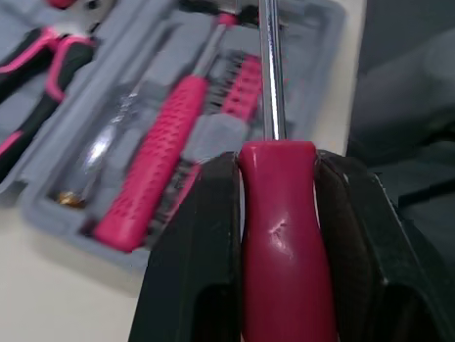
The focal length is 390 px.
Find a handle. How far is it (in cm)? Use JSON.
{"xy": [122, 227], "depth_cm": 17.2}
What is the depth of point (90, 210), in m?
0.185
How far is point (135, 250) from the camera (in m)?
0.169
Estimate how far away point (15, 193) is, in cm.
18.8
